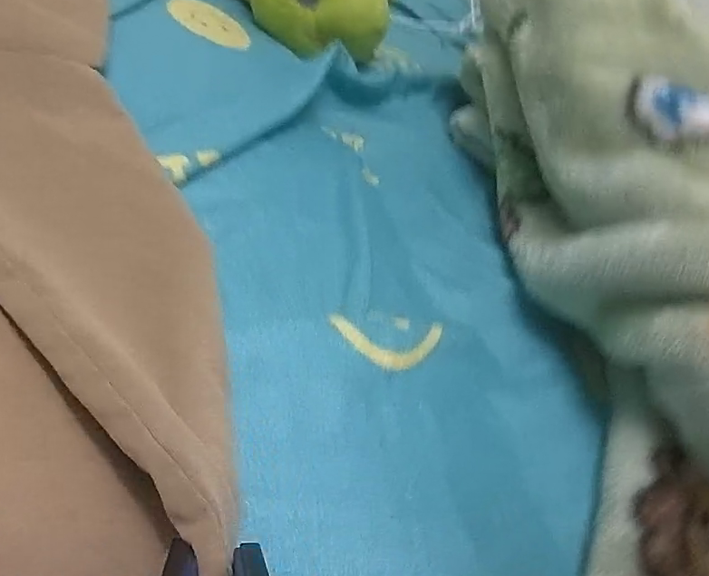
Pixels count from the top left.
nearer to lens (the spot at <373, 567> / the spot at <97, 365>) - the spot at <97, 365>
distance from camera to the spot at <247, 266> - 11.0 inches
the spot at <656, 102> observed depth - 13.7 inches
sensor-to-spot at <36, 130> distance - 9.7 inches
sensor-to-spot at <87, 443> distance - 6.7 inches
